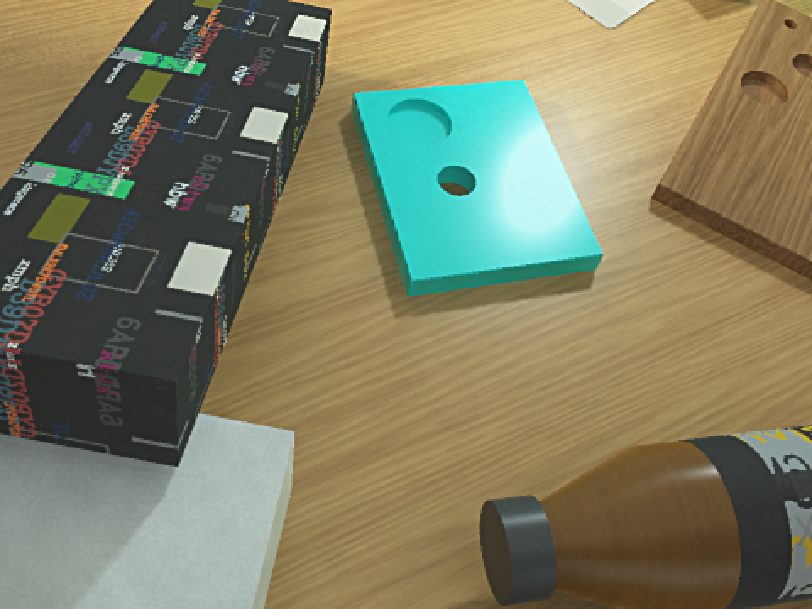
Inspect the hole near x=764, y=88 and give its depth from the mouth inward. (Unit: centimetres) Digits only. 0.5
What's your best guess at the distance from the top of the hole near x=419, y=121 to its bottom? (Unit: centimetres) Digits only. 0.4
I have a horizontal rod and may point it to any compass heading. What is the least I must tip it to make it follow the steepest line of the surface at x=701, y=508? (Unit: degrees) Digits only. 5
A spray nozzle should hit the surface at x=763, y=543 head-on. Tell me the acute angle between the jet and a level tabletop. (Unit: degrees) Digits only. 58
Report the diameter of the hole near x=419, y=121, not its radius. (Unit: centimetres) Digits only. 2.8
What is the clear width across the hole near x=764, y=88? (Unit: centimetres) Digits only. 2.4
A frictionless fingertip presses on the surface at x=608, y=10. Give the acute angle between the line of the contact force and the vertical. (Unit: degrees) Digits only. 0
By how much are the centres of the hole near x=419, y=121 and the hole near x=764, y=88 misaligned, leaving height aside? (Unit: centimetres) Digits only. 17.3
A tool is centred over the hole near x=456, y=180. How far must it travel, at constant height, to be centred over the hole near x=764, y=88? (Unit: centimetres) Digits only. 17.0
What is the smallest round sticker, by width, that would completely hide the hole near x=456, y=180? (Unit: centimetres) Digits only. 1.6
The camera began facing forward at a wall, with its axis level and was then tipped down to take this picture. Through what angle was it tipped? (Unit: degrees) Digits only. 56
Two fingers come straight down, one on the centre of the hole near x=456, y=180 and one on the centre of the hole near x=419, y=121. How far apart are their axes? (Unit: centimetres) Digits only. 3.4
